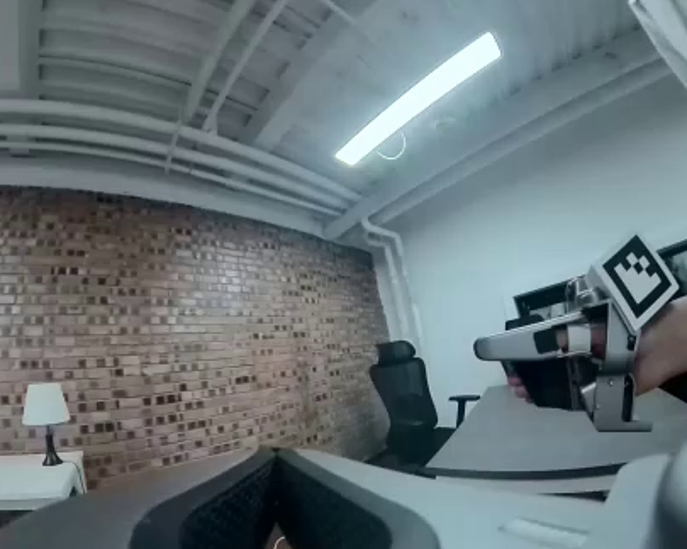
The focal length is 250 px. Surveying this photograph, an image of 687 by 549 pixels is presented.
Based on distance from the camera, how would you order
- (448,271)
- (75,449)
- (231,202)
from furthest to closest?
(448,271) > (231,202) > (75,449)

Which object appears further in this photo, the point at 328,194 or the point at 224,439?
the point at 328,194

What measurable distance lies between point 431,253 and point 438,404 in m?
1.547

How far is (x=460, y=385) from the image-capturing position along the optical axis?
2.369 m

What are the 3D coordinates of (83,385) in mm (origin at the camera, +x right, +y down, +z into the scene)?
(-1275, 521, 771)

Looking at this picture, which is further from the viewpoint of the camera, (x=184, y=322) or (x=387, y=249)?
(x=387, y=249)

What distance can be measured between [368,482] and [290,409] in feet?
6.219

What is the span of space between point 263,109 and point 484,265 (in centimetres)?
229.6

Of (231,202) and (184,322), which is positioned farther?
(231,202)

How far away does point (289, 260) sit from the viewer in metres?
2.238

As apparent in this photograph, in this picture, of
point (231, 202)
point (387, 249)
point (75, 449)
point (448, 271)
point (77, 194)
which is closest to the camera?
point (75, 449)

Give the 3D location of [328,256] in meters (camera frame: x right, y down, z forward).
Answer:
(-0.153, -0.185, 2.687)

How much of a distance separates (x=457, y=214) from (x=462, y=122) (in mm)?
943

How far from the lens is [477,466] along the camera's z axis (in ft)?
1.784

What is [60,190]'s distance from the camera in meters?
0.975

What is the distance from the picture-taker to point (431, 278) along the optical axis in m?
2.756

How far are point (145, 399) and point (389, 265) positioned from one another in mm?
2596

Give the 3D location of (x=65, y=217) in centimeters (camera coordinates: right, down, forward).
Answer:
(-158.2, -44.0, 96.3)

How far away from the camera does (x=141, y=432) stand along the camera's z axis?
897 mm

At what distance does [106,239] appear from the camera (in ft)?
3.704

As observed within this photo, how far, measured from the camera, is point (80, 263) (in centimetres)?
96.7

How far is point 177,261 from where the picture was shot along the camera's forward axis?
144.5cm

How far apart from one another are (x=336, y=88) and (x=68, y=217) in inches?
79.87
